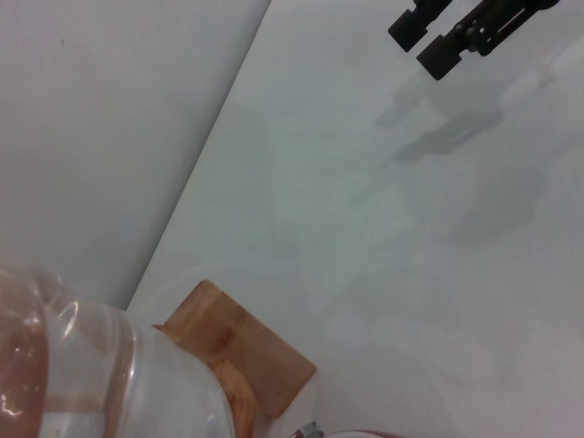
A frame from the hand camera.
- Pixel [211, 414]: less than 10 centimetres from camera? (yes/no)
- No
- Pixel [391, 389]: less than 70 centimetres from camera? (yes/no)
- Yes
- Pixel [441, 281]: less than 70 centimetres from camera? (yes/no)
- Yes
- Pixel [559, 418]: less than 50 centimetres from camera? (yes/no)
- Yes
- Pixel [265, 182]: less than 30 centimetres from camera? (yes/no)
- No
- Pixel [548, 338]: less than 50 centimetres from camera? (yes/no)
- Yes
